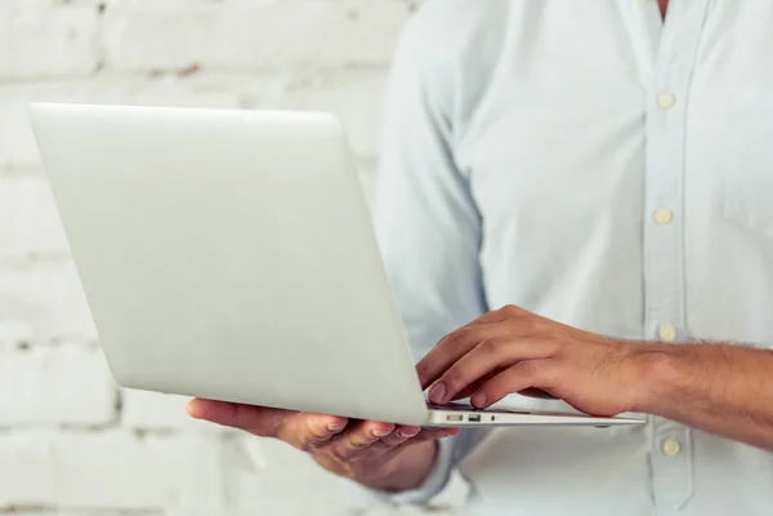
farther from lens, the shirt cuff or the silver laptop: The shirt cuff.
